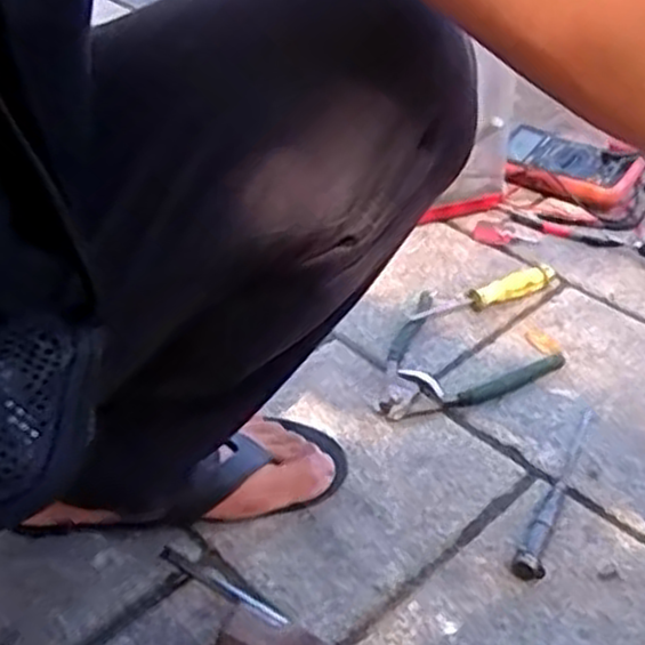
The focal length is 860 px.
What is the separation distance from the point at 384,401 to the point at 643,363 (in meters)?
0.265

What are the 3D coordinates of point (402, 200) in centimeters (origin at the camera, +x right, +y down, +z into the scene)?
(3.9, -6.0, 42.1)

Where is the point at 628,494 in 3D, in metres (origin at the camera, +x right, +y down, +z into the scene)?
(0.253, 0.142, 0.707)

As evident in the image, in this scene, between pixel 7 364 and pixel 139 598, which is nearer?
pixel 7 364

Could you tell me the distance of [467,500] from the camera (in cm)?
70.5

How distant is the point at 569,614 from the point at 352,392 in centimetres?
27.4

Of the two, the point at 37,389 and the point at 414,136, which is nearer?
the point at 37,389

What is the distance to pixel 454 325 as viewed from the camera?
0.871 m

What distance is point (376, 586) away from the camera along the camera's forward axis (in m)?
0.644

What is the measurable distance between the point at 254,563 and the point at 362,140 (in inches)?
14.98

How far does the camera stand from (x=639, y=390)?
0.802 m

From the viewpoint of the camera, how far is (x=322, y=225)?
406mm

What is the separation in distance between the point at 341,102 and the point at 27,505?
217 millimetres

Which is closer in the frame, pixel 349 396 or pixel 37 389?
pixel 37 389

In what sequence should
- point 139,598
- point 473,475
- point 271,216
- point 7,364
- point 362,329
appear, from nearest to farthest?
point 7,364 < point 271,216 < point 139,598 < point 473,475 < point 362,329

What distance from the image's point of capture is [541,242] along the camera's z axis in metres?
0.981

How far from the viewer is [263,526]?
68.4 centimetres

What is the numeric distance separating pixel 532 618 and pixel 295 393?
0.940ft

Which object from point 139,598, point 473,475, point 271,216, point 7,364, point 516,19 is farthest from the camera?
point 473,475

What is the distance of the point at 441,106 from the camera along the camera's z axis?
1.337ft

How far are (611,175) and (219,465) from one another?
62.8 centimetres

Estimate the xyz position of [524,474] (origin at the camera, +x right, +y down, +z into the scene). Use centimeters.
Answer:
(17.1, 12.8, 72.8)

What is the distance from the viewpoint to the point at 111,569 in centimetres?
65.9
